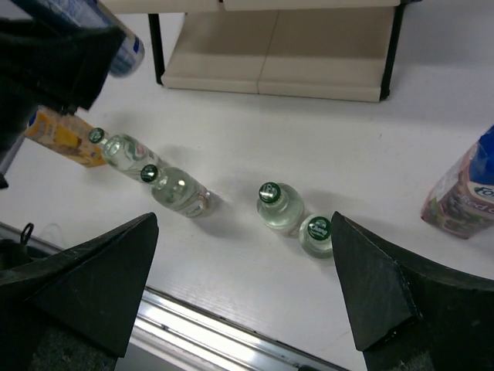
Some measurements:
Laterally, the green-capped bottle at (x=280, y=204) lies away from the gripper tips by 1.5 inches to the right.
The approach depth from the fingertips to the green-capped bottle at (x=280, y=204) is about 5.5 inches.
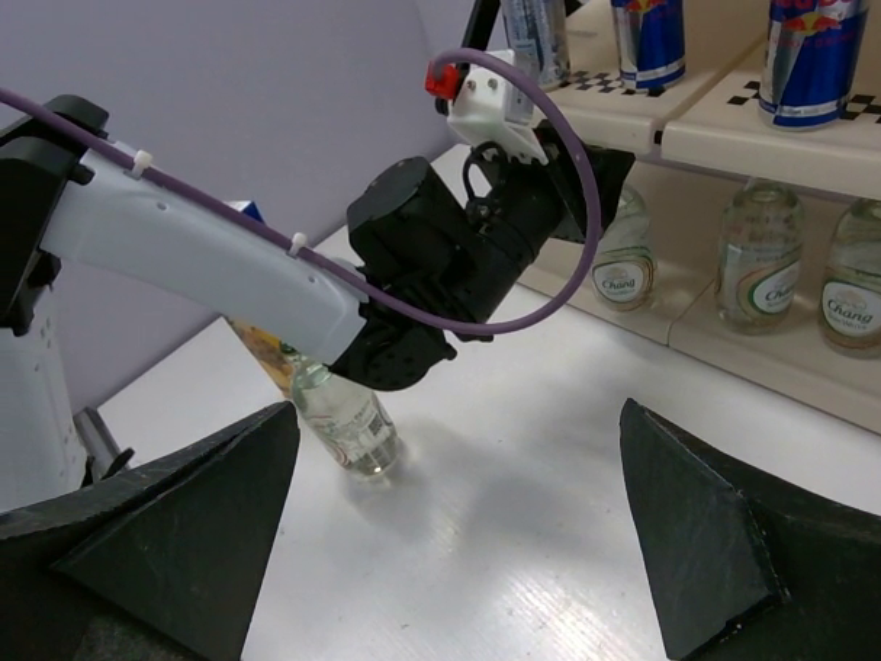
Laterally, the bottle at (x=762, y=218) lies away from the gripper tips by 8.8 inches to the right.
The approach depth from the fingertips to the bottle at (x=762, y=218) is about 10.9 inches.
